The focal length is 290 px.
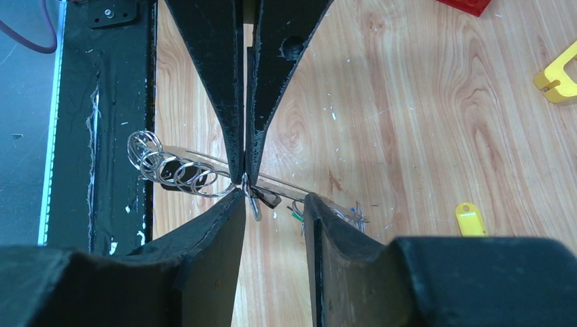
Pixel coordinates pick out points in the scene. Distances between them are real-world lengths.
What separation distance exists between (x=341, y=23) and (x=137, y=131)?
0.273 metres

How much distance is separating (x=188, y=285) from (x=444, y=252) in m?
0.058

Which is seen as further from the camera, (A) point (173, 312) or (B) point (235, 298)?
(B) point (235, 298)

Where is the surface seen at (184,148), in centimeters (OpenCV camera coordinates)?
(-11.7, -1.6, 33.7)

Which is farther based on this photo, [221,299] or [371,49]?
[371,49]

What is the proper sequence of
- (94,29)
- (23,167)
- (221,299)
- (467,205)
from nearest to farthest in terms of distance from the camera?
(221,299), (467,205), (23,167), (94,29)

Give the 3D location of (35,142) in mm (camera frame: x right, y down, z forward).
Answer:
(-312, -24, 360)

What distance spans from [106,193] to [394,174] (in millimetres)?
323

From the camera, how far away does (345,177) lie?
308 mm

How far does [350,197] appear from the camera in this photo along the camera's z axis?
303mm

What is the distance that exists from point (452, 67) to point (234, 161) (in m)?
0.299

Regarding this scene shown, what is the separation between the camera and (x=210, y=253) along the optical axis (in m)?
0.087

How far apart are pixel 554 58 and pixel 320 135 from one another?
0.861 feet

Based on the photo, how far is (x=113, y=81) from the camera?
1.209ft

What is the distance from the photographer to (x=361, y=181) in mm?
305

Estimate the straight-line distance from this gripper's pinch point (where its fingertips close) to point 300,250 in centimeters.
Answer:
16.6

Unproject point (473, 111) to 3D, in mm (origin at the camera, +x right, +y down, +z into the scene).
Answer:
(199, -53, 307)

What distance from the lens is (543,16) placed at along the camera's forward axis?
321 millimetres

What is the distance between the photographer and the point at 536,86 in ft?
1.000

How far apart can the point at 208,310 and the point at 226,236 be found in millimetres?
27

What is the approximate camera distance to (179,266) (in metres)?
0.064

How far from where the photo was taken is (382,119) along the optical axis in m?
0.317

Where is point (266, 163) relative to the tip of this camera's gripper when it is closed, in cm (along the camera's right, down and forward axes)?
(-1.5, -1.6, 17.2)

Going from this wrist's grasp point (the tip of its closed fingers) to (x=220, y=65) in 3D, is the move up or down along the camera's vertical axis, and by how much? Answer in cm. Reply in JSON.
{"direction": "up", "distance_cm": 4.9}

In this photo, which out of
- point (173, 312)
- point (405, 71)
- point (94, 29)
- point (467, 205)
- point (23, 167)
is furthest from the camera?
point (94, 29)

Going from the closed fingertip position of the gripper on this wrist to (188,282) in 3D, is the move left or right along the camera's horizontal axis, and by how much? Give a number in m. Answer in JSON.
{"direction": "left", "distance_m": 0.017}

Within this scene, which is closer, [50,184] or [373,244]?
[373,244]
